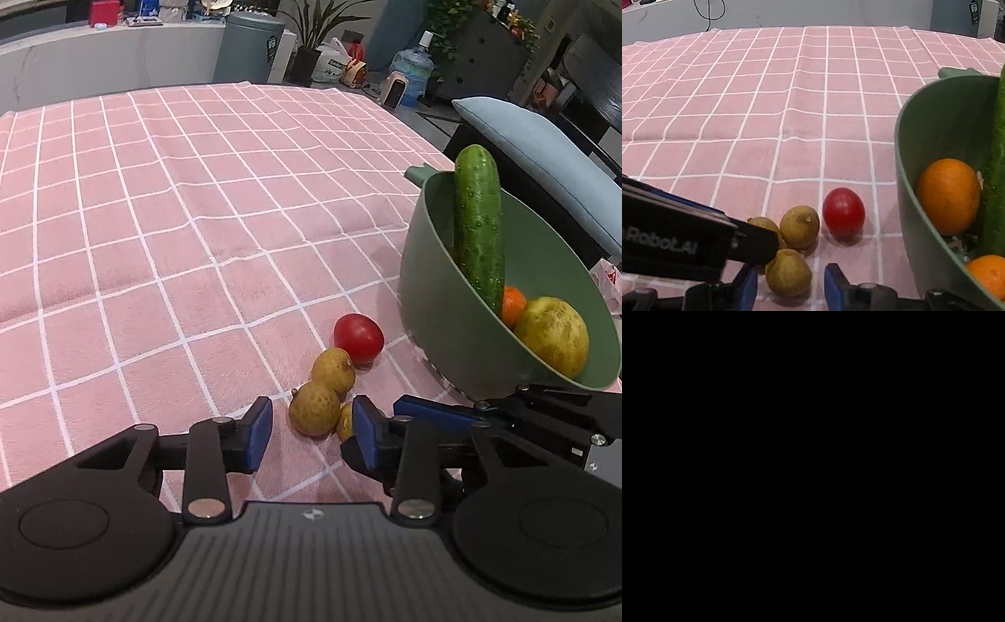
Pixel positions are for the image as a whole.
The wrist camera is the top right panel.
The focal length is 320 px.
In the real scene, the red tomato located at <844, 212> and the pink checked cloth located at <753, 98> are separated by 196 millimeters, point to point.
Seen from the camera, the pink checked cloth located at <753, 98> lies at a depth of 338 millimeters.
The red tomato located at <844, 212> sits 186 millimeters from the camera.
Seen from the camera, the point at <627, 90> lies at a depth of 386 millimeters.
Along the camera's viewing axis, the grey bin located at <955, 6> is 1281 millimeters out.
